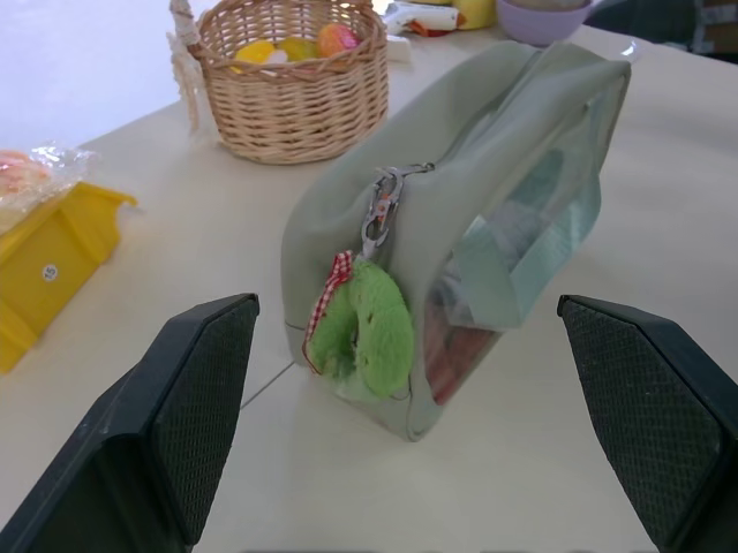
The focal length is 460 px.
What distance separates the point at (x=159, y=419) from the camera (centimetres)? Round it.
Looks like 6 cm.
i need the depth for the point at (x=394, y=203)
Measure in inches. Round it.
Depth: 7 in.
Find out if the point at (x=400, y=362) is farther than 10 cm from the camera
yes
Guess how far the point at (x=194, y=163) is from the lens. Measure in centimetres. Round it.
Approximately 46 cm.
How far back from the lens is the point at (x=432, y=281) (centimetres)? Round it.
It's 18 cm away.
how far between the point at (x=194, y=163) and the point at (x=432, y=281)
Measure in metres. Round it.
They're about 0.36 m apart.
